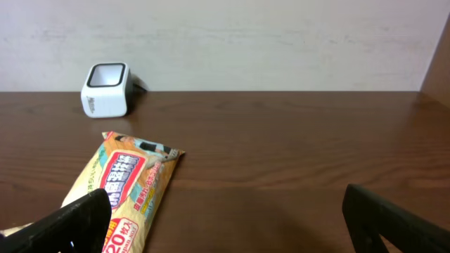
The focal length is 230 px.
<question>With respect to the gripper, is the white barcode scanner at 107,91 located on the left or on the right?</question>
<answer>Left.</answer>
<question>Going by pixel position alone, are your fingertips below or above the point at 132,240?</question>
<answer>Above.</answer>
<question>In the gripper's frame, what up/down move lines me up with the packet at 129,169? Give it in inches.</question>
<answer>Down: 3.5 in.</answer>
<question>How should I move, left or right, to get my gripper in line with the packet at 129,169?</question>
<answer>Left.</answer>
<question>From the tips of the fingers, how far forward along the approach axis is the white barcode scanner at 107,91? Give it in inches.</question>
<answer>About 14.7 in.</answer>
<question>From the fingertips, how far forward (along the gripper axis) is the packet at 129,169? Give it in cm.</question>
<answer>About 15.3 cm.</answer>
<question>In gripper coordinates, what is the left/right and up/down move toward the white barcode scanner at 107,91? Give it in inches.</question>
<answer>Left: 9.3 in, down: 2.3 in.</answer>
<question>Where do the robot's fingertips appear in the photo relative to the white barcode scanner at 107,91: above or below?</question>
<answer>Below.</answer>
